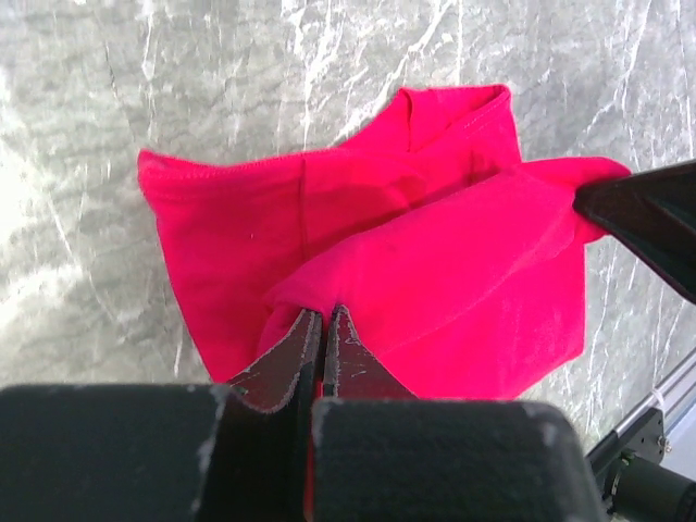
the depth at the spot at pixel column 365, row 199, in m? about 0.226 meters
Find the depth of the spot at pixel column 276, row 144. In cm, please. about 21.5 centimeters
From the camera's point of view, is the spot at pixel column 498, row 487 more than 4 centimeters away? no
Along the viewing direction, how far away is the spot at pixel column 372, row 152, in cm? about 23.1 centimeters
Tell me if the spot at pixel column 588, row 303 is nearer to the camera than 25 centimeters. no
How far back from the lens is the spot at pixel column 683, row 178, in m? about 0.185 meters
